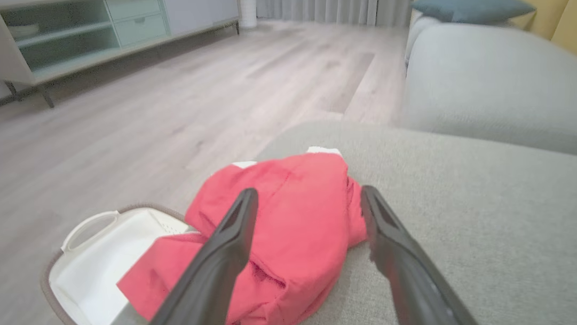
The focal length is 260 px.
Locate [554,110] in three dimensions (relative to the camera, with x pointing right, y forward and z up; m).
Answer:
(0.523, 0.460, 0.104)

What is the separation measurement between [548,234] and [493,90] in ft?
1.463

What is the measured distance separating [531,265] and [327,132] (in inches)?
11.37

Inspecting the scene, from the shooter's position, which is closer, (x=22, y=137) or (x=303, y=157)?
(x=303, y=157)

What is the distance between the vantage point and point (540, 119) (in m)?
0.454

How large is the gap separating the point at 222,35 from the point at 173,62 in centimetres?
98.3

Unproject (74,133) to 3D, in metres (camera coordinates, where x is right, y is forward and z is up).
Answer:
(-0.952, 1.203, 0.130)

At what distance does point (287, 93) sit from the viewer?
148.1 centimetres

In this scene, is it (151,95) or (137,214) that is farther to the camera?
(151,95)

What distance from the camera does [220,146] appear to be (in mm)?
1064

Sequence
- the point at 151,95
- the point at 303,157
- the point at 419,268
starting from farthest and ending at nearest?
the point at 151,95 → the point at 303,157 → the point at 419,268

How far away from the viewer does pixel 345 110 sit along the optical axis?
4.227 ft

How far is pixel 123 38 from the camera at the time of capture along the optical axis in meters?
1.732

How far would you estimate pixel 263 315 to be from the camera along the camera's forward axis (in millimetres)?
149

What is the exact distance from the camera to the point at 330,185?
231mm

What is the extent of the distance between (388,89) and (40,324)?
1.652m

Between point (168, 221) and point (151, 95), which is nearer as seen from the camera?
point (168, 221)

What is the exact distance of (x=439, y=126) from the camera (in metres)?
0.523

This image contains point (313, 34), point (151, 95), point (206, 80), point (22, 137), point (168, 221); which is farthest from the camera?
point (313, 34)

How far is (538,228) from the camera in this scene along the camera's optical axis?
0.211m

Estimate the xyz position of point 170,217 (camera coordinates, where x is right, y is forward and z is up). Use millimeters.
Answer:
(-256, 577, -119)

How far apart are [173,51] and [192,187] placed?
75.05 inches

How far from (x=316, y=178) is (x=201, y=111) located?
1208mm
